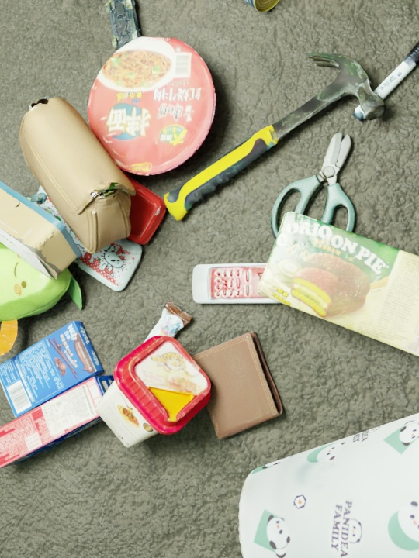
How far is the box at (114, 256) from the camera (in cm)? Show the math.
Opposite edges: (29, 197), (136, 268)
Actual span across the view ≈ 19.0 cm
Apparent span = √((136 - 29)² + (268 - 197)²) = 128 px
Focal length ≈ 710 px
Depth = focal length × actual span / apparent span = 710 × 19.0 / 128 = 105.4 cm
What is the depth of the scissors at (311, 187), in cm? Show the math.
Opposite edges: (347, 135), (347, 230)
Actual span across the view ≈ 12.8 cm
Apparent span = 230 - 135 = 95 px
Depth = focal length × actual span / apparent span = 710 × 12.8 / 95 = 95.7 cm
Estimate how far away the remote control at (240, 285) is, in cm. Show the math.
Opposite edges: (193, 300), (275, 300)
Actual span across the view ≈ 11.3 cm
Apparent span = 275 - 193 = 82 px
Depth = focal length × actual span / apparent span = 710 × 11.3 / 82 = 97.8 cm
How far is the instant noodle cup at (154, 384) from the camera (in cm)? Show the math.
Opposite edges: (109, 427), (191, 356)
Actual span across the view ≈ 14.6 cm
Apparent span = √((191 - 109)² + (427 - 356)²) = 108 px
Depth = focal length × actual span / apparent span = 710 × 14.6 / 108 = 96.0 cm
